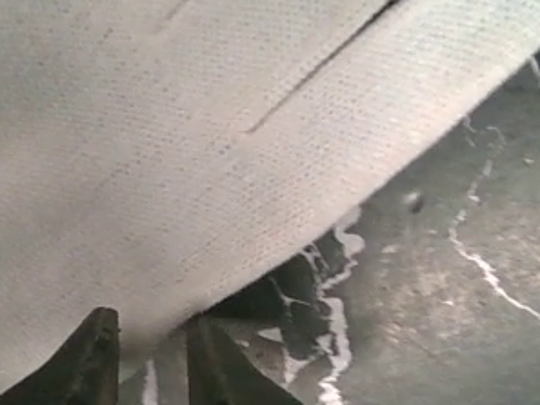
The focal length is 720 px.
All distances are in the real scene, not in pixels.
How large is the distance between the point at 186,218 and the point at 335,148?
1.27 inches

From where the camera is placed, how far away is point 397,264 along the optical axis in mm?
152

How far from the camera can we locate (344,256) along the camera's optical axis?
15.2 cm

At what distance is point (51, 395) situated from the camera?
9.1cm

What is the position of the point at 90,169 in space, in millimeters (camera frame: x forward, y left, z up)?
(140, 36, 7)

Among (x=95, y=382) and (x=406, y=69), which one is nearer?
(x=95, y=382)

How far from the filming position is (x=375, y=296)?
0.154 metres

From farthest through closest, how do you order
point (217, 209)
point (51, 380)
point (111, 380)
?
point (217, 209), point (111, 380), point (51, 380)

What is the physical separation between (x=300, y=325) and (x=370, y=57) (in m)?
0.059

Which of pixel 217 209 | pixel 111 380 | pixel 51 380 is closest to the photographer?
pixel 51 380

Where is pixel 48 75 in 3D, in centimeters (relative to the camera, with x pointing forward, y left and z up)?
(13.6, 4.3, 2.5)

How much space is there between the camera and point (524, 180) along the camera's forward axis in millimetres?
146

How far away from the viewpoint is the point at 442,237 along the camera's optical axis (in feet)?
0.492

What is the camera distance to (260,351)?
15.9 centimetres

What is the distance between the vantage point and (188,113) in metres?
0.137

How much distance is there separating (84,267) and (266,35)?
0.196ft

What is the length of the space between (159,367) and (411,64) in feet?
0.279

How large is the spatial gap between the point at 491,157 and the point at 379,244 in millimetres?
27

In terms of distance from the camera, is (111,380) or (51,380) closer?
(51,380)

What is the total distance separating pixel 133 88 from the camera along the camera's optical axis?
0.448 feet

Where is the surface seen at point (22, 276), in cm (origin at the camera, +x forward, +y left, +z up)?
(14.6, 5.3, -1.6)

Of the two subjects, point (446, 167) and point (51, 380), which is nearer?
point (51, 380)

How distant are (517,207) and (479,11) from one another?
0.040m
